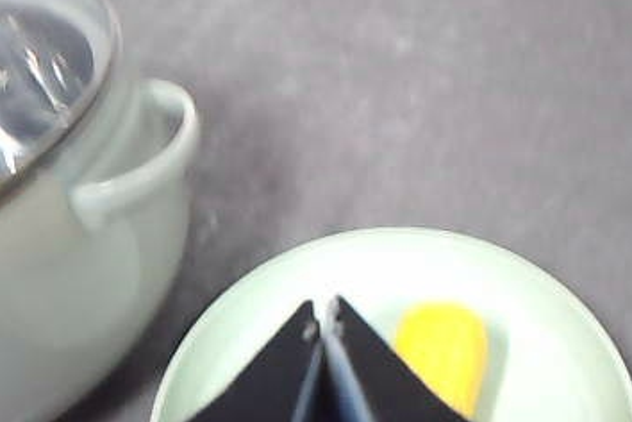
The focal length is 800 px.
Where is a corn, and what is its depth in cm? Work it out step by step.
Pixel: (440, 340)
Edge pixels: (410, 309), (480, 380)
Apparent size = sqrt((480 - 410)^2 + (380 - 309)^2) = 100 px
Actual size: about 4.1 cm
Depth = focal length * actual size / apparent size = 800 * 4.1 / 100 = 32.8 cm
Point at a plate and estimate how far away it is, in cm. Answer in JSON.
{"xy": [557, 403], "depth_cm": 34.5}
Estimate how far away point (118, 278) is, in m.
0.349
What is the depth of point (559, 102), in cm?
49.4
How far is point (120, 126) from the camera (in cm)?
33.7
